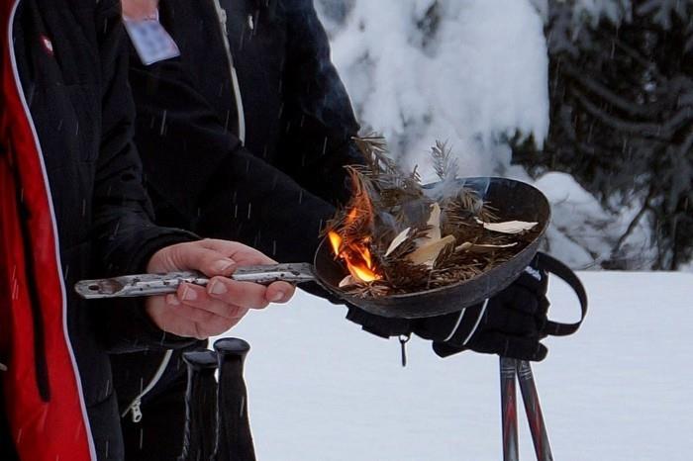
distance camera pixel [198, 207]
Around 167.1 centimetres.
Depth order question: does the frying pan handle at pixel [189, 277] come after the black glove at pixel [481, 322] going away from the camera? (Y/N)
N.
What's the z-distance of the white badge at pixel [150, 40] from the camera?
Around 158.0 centimetres.
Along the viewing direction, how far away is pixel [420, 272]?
Around 124.7 centimetres.
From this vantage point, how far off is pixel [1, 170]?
Around 123.3 centimetres.
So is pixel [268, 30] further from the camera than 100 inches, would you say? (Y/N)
N.
